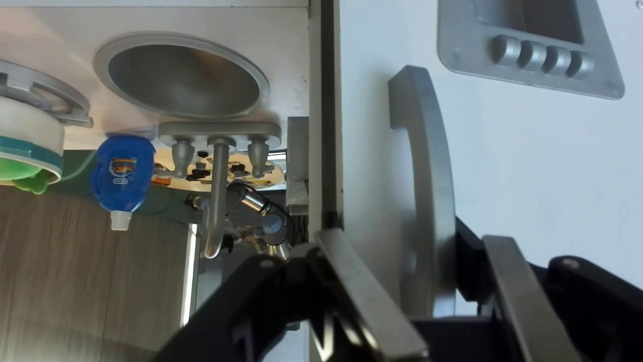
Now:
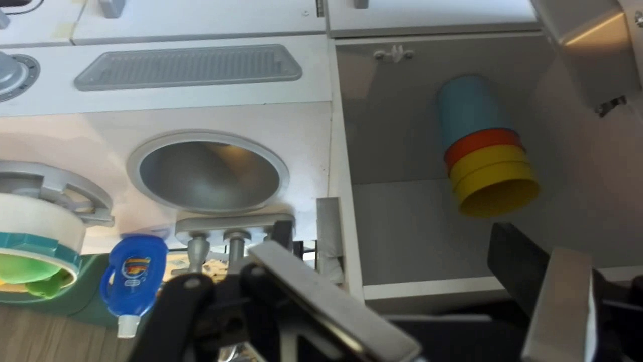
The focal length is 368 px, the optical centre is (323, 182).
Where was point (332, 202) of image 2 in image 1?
[302, 123]
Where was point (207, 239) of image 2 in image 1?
[191, 143]
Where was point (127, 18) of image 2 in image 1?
out of view
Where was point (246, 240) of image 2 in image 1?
[231, 147]
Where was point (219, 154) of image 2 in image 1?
[192, 58]
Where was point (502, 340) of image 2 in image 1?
on the gripper
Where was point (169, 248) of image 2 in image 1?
[155, 149]
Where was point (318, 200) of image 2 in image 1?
[289, 119]
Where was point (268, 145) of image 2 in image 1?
[242, 52]
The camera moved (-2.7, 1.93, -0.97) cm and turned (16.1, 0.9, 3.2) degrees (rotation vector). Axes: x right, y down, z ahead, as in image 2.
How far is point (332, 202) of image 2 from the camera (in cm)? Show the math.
In image 1: (302, 123)
Lens distortion: small
With the camera's turn undone = (302, 123) rotated by (-16.1, -0.9, -3.2) degrees = (296, 228)
Parallax in x = 296 - 332 = -36 px
Pixels from centre = 296 - 323 = -27 px
Depth = (focal length × move right - pixels from centre × move ahead) / parallax = (368 × (-2.7) - (-27) × (-0.97)) / (-36) = (-993.6 - 26.19) / (-36) = -1019.79 / (-36) = 28.3 cm
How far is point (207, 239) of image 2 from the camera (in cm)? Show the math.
In image 1: (191, 143)
Lens distortion: small
With the camera's turn undone = (191, 143) rotated by (-16.1, -0.9, -3.2) degrees = (184, 255)
Parallax in x = 184 - 207 = -23 px
Pixels from centre = 184 - 323 = -139 px
Depth = (focal length × move right - pixels from centre × move ahead) / parallax = (368 × (-2.7) - (-139) × (-0.97)) / (-23) = (-993.6 - 134.83) / (-23) = -1128.43 / (-23) = 49.1 cm
